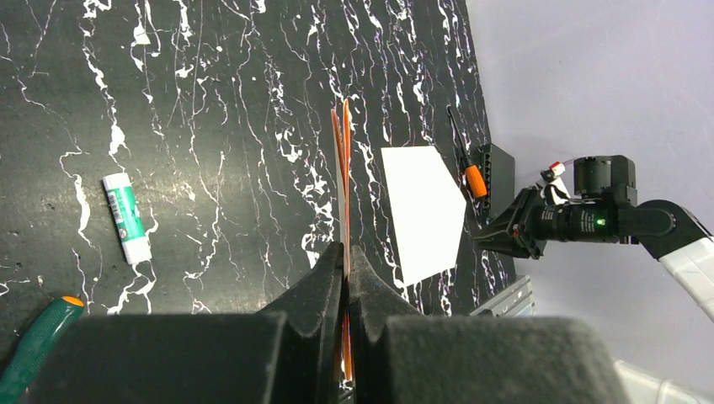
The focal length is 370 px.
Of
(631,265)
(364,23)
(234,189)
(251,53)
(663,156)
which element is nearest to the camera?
(234,189)

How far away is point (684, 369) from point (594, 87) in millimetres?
545

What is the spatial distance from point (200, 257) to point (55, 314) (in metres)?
0.125

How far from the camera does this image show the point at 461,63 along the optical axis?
2.507ft

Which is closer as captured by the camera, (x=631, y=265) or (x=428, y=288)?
(x=428, y=288)

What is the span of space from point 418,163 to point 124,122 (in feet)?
1.443

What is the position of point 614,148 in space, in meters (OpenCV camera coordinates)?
(0.498, -0.108, 0.679)

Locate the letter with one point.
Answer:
(344, 164)

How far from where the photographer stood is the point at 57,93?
0.310 m

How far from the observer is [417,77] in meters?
0.653

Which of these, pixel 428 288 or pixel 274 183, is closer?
pixel 274 183

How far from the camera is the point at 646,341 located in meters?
0.695

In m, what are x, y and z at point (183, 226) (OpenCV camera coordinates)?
(-0.169, 0.021, 0.366)

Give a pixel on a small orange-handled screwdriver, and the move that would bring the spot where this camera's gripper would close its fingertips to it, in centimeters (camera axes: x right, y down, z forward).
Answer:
[476, 179], offset (24.8, -6.8, 56.1)

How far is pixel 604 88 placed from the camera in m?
0.672

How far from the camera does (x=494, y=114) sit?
0.825 meters

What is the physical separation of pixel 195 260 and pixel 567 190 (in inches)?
23.44

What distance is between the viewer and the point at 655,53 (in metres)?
0.612

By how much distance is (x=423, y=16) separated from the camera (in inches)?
27.17
